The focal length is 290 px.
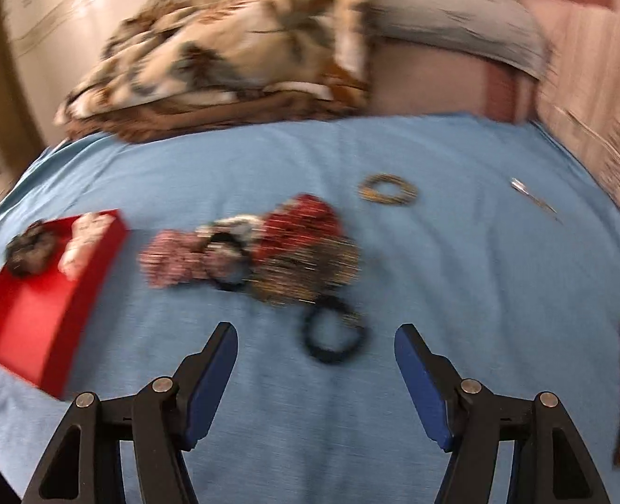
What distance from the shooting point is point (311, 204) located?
28.6 cm

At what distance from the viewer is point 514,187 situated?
31.8 cm

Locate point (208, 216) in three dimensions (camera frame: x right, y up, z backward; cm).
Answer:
(-12.1, 4.2, -32.9)

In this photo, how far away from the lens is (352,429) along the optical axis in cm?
16.7

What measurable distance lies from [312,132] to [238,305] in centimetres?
32.6

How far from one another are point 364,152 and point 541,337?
328 millimetres

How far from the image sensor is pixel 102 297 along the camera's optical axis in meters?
0.258

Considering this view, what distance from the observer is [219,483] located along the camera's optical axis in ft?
0.464

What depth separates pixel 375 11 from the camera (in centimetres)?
35.1

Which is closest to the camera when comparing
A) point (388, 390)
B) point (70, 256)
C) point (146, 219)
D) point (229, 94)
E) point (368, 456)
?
point (368, 456)

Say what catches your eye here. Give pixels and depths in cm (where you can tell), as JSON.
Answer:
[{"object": "black hair tie", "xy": [335, 338]}, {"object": "beaded bracelet", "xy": [389, 189]}, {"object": "blue sheet", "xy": [461, 279], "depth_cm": 23.7}]

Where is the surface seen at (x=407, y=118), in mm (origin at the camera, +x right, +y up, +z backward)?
(182, 251, -477)

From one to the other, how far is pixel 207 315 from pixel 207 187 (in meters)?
0.201

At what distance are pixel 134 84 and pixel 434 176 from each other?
57.7 cm

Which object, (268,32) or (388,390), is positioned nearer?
(388,390)

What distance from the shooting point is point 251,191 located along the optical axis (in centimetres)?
35.3

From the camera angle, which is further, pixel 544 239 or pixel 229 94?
pixel 229 94

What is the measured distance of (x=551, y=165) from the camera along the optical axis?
34.9 cm
